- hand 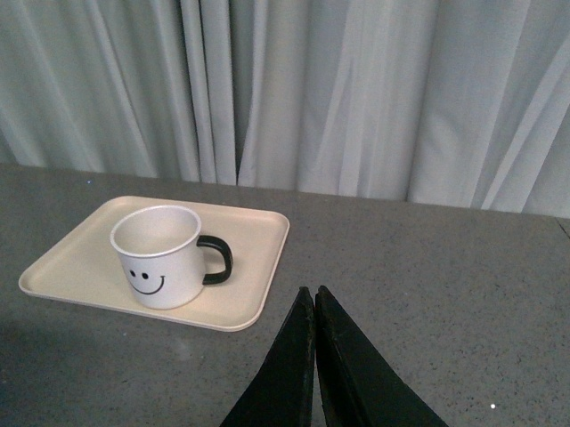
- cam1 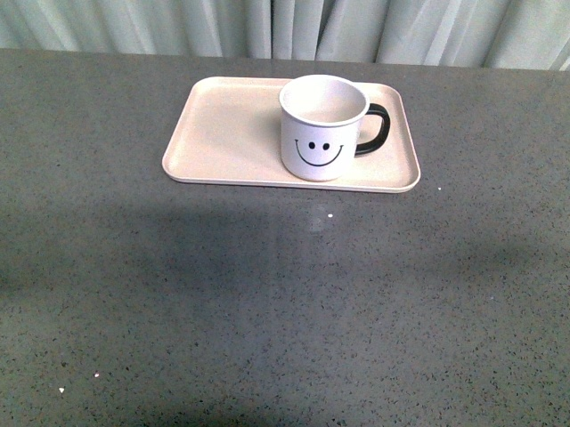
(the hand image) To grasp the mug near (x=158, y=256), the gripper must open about 4 inches.
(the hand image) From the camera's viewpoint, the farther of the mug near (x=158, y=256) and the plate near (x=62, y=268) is the plate.
